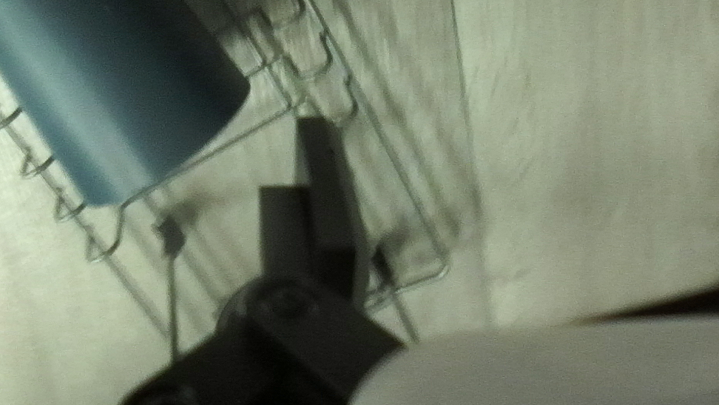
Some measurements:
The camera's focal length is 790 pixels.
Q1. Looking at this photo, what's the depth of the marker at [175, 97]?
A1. can't see any marker

